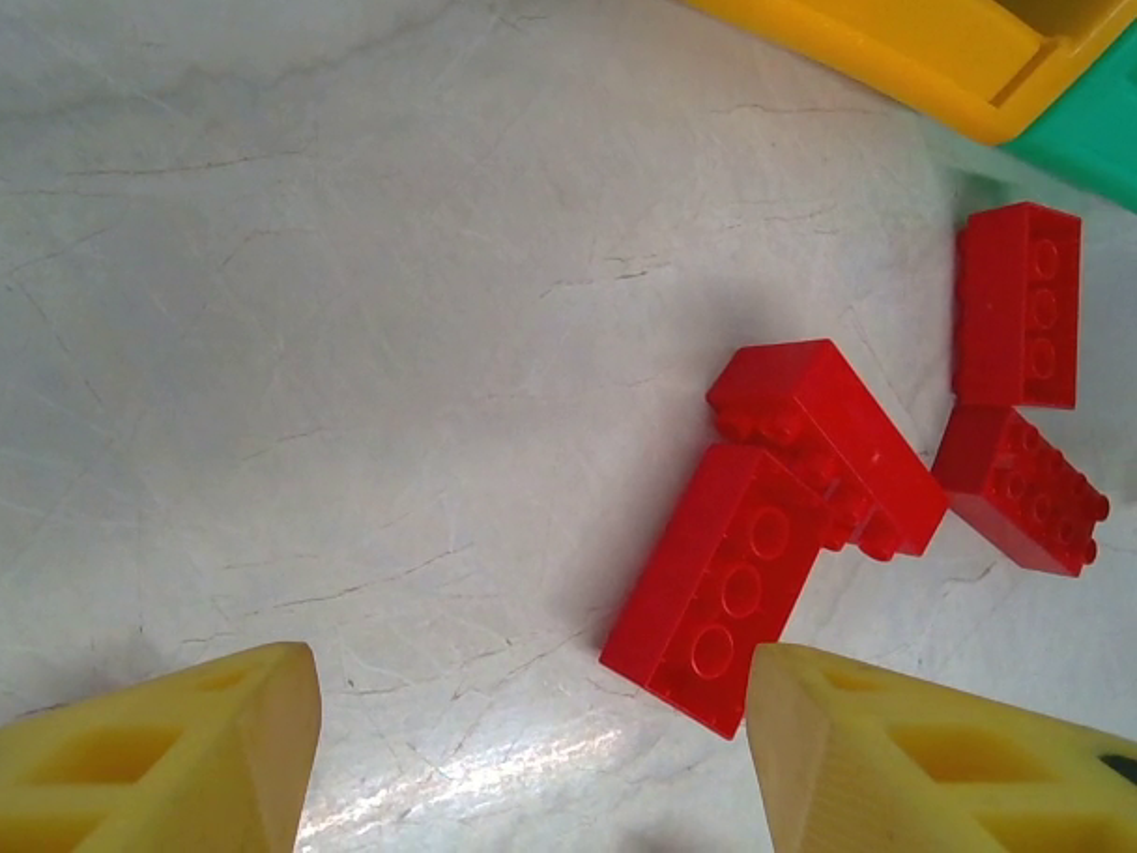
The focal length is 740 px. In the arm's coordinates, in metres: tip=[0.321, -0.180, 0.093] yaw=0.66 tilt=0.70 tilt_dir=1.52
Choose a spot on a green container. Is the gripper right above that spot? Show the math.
Green container: at (1085, 141)
Spot straight below the gripper: (368, 589)
Error right in the picture ≈ 0.201 m
Error up in the picture ≈ 0.117 m
Picture right, in the arm's axes = (cos(yaw), sin(yaw)) = (cos(0.66), sin(0.66)) = (0.790, 0.613)
Picture up, in the arm's axes = (-sin(yaw), cos(yaw)) = (-0.613, 0.790)
Move = error right · picture right + error up · picture up = 0.201 · (0.790, 0.613) + 0.117 · (-0.613, 0.790) = (0.087, 0.216) m
Goal = tip + move = (0.321, -0.180) + (0.087, 0.216) = (0.408, 0.036) m
Length of the move = √(0.087² + 0.216²) = 0.233 m
Lined up (within 0.02 m)? 0.233 ≥ 0.02, so no
